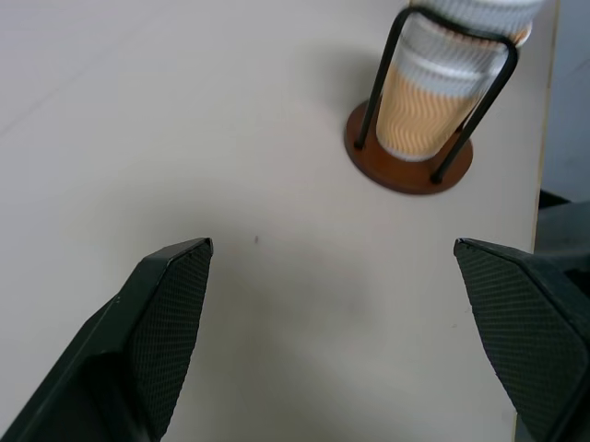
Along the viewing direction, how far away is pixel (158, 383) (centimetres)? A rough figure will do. approximately 7 centimeters
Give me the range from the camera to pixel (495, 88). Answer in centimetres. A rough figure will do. approximately 20 centimeters
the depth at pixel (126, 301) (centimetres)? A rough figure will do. approximately 7 centimeters
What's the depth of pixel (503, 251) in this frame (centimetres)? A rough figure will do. approximately 8 centimeters
